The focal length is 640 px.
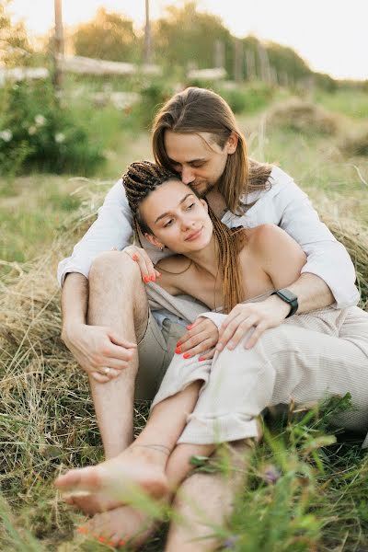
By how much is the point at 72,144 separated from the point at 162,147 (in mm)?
4409

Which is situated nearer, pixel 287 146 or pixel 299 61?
pixel 287 146

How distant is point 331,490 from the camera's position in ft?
6.03

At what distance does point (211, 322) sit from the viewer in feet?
6.54

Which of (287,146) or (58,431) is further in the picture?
(287,146)

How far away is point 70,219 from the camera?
377cm

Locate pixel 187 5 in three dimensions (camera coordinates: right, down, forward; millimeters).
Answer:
(143, -12017, 28281)

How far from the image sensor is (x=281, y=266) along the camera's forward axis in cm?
223

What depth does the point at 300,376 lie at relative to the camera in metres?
1.85

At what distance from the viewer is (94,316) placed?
202 cm

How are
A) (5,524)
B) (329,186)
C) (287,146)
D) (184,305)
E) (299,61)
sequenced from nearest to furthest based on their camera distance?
(5,524)
(184,305)
(329,186)
(287,146)
(299,61)

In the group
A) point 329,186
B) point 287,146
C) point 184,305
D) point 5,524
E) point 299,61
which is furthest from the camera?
point 299,61

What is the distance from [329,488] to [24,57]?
4.58m

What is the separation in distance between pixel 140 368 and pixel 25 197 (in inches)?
144

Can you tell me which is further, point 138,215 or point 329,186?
point 329,186

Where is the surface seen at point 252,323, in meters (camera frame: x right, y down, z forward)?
(0.20, 0.14, 1.86)

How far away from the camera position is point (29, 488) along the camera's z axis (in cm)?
192

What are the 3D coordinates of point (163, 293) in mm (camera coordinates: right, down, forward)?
(-75, 62, 2297)

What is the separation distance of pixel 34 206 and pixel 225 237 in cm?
313

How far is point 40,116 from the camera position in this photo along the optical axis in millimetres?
6402

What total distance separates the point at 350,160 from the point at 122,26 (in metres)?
13.8

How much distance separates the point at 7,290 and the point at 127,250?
1131 millimetres

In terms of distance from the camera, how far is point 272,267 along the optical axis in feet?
7.33
